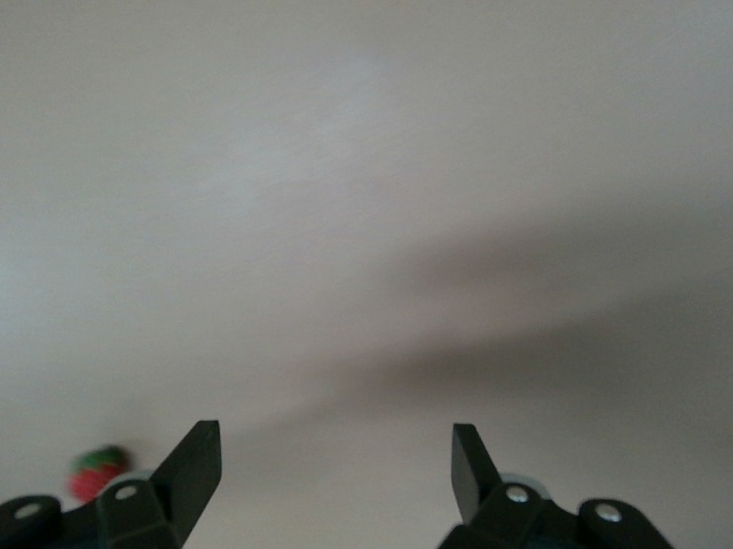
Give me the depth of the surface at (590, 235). 0.235 m
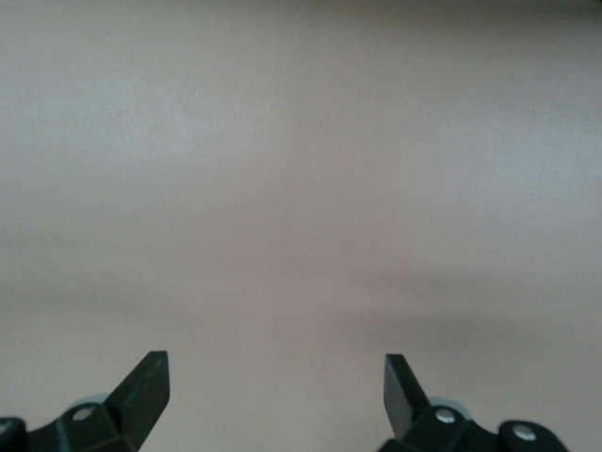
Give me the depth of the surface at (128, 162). 0.553 m
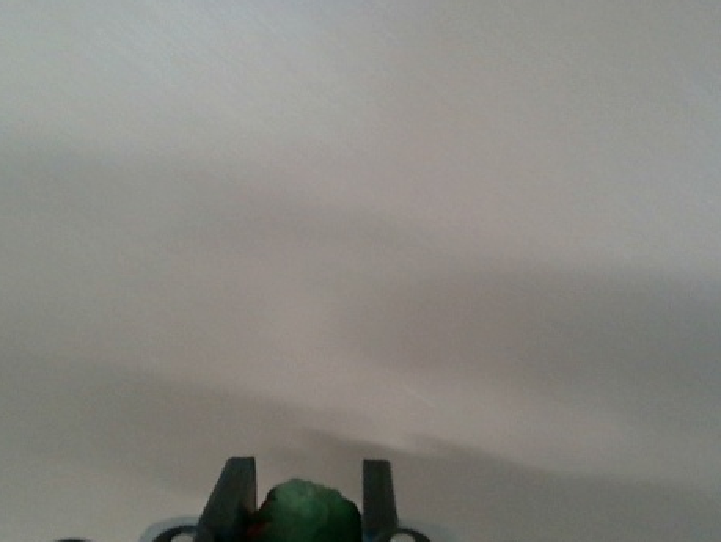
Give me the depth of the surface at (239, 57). 0.179 m
